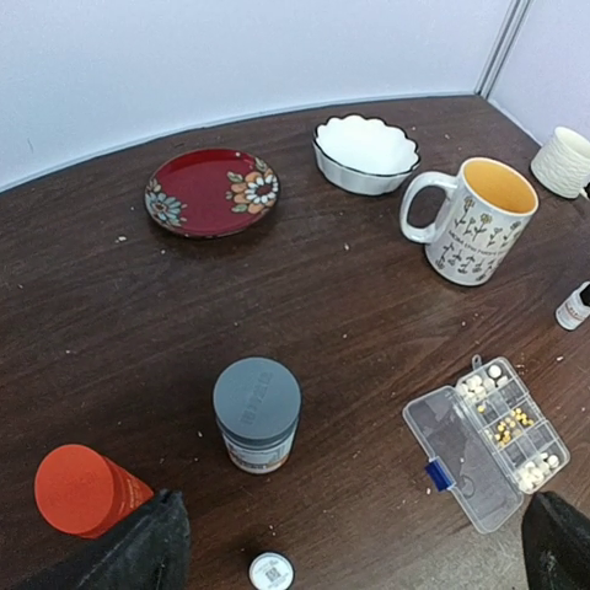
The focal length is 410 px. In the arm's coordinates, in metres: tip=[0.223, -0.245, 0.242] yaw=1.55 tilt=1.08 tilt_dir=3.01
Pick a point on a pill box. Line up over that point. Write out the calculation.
Pill box: pixel (487, 467)
Going straight down, the gripper lands at: (296, 554)
Offset right in the image ≈ 0.165 m
Offset up in the image ≈ 0.075 m
Image right, in the arm's axes = (cos(yaw), sin(yaw)) = (cos(1.55), sin(1.55)) = (0.021, 1.000)
Image up, in the arm's axes = (-sin(yaw), cos(yaw)) = (-1.000, 0.021)
Move = offset right · image right + offset up · image up = 0.165 · (0.021, 1.000) + 0.075 · (-1.000, 0.021) = (-0.072, 0.167) m
New position = tip + move = (0.223, -0.245) + (-0.072, 0.167) = (0.151, -0.078) m
Distance to move = √((-0.072)² + 0.167²) = 0.182 m
Lined up before moving (within 0.02 m)? 0.182 ≥ 0.02, so no
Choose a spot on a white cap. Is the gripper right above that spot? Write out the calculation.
White cap: pixel (272, 572)
Going straight down, the gripper lands at: (296, 554)
Offset right in the image ≈ -0.018 m
Offset up in the image ≈ -0.015 m
Image right, in the arm's axes = (cos(yaw), sin(yaw)) = (cos(1.55), sin(1.55)) = (0.021, 1.000)
Image up, in the arm's axes = (-sin(yaw), cos(yaw)) = (-1.000, 0.021)
Move = offset right · image right + offset up · image up = -0.018 · (0.021, 1.000) + (-0.015) · (-1.000, 0.021) = (0.015, -0.018) m
New position = tip + move = (0.223, -0.245) + (0.015, -0.018) = (0.238, -0.263) m
Distance to move = √(0.015² + (-0.018)²) = 0.023 m
Lined up (within 0.02 m)? 0.023 ≥ 0.02, so no
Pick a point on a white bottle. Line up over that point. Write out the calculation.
White bottle: pixel (572, 312)
Going straight down, the gripper lands at: (296, 554)
Offset right in the image ≈ 0.295 m
Offset up in the image ≈ 0.246 m
Image right, in the arm's axes = (cos(yaw), sin(yaw)) = (cos(1.55), sin(1.55)) = (0.021, 1.000)
Image up, in the arm's axes = (-sin(yaw), cos(yaw)) = (-1.000, 0.021)
Move = offset right · image right + offset up · image up = 0.295 · (0.021, 1.000) + 0.246 · (-1.000, 0.021) = (-0.240, 0.300) m
New position = tip + move = (0.223, -0.245) + (-0.240, 0.300) = (-0.017, 0.055) m
Distance to move = √((-0.240)² + 0.300²) = 0.384 m
Lined up before moving (within 0.02 m)? 0.384 ≥ 0.02, so no
